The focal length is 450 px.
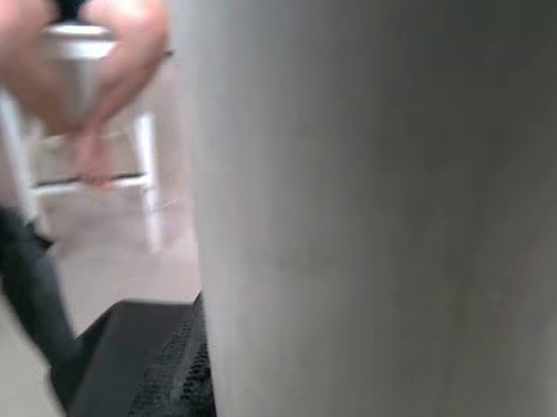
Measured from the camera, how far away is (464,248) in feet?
0.150

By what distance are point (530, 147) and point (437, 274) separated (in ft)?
0.052

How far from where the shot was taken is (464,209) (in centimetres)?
4.5

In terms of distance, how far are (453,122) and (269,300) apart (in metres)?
0.030

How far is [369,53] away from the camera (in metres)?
0.042

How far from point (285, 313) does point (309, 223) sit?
13 mm

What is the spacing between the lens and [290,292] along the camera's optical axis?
0.053m

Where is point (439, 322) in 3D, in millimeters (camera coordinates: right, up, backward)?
(18, -13, -49)

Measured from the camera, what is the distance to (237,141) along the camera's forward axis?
52 mm

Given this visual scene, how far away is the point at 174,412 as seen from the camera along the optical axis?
0.060 metres

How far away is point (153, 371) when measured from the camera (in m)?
0.068

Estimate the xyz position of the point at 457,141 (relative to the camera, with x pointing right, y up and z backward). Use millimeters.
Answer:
(17, 6, -43)

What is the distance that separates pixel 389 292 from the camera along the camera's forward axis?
49mm

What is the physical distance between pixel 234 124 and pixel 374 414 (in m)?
0.039
